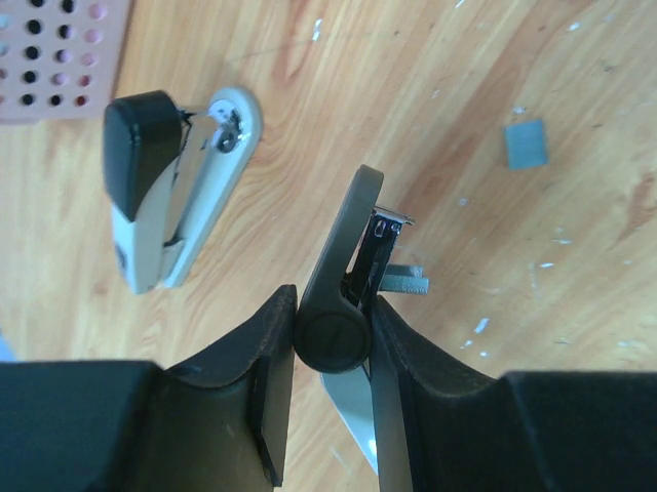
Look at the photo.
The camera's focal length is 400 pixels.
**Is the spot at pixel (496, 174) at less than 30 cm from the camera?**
yes

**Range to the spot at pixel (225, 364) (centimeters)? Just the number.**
7.8

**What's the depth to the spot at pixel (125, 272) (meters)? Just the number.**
0.255

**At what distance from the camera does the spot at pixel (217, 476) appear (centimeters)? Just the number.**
6.0

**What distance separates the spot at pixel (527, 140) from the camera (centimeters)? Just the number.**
14.6

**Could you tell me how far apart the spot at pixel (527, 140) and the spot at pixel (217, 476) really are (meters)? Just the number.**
0.143

